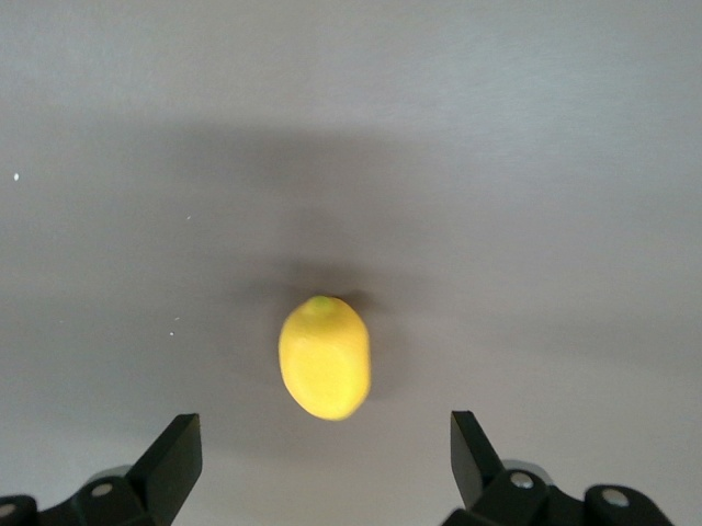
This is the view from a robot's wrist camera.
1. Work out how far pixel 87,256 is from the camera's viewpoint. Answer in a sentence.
The camera sees pixel 87,256 at a depth of 32.5 cm.
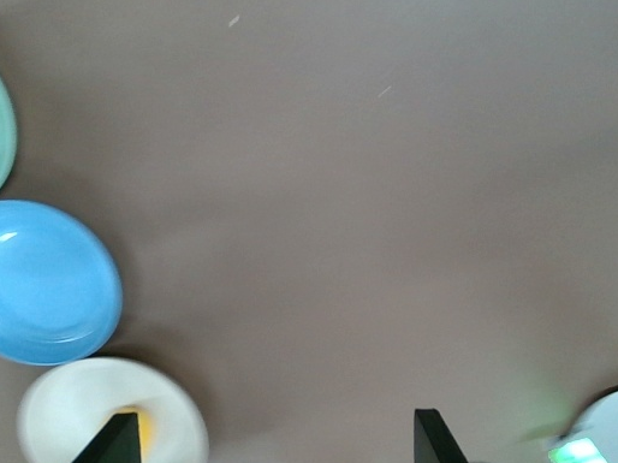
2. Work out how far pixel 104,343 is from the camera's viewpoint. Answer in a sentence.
The camera sees pixel 104,343 at a depth of 51.8 cm.
